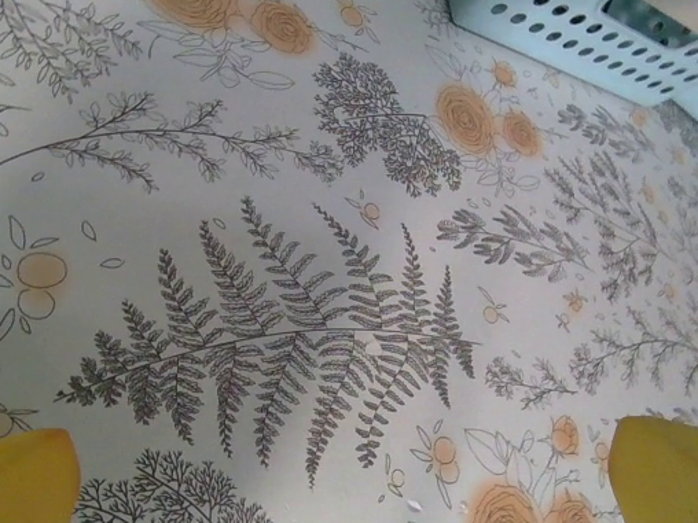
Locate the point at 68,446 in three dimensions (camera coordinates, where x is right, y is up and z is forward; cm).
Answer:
(-5.0, -3.3, 9.3)

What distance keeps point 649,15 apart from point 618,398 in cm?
21.0

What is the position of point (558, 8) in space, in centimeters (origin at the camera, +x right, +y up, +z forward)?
(11.3, 13.7, 28.9)

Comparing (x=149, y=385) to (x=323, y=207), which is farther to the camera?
(x=323, y=207)

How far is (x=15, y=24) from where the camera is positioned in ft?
0.55

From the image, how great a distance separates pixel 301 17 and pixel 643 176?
0.26 metres

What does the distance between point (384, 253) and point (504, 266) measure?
71 millimetres

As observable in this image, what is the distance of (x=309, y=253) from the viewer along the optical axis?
0.667 feet

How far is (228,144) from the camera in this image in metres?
0.20

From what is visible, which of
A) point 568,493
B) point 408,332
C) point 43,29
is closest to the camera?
point 43,29

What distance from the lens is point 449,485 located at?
0.675 ft

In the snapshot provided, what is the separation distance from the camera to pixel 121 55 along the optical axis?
186mm

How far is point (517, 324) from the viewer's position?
252 mm

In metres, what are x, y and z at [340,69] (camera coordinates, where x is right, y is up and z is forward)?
(-0.004, 0.087, 0.241)

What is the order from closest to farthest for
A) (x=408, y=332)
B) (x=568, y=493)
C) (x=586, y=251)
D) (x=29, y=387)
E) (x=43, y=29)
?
(x=29, y=387) → (x=43, y=29) → (x=408, y=332) → (x=568, y=493) → (x=586, y=251)

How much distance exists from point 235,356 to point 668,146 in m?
0.37

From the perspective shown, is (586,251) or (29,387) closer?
(29,387)

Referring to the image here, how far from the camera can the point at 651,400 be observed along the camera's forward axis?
0.29 metres

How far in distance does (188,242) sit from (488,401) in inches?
5.51

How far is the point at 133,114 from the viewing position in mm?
182

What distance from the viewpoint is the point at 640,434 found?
0.09 m

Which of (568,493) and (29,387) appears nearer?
(29,387)

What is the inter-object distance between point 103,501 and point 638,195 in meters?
0.34
